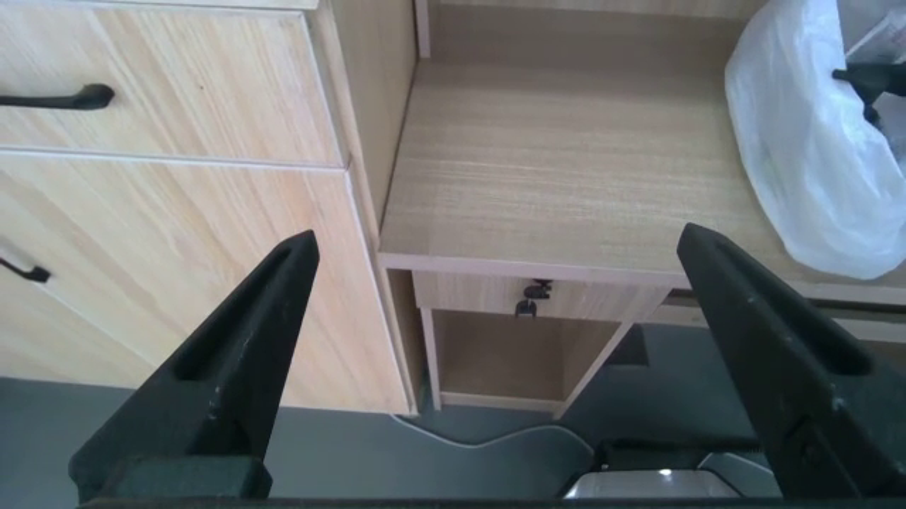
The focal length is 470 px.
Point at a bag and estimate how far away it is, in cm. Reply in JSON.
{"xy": [820, 127], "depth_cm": 38.5}
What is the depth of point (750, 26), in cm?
53.6
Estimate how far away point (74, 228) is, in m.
0.45
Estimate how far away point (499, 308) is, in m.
0.53
